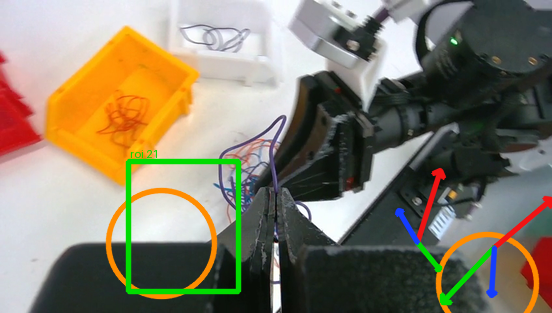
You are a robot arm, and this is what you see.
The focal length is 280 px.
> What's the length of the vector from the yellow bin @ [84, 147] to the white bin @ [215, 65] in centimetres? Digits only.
21.1
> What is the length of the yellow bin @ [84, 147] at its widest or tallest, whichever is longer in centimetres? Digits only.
18.0
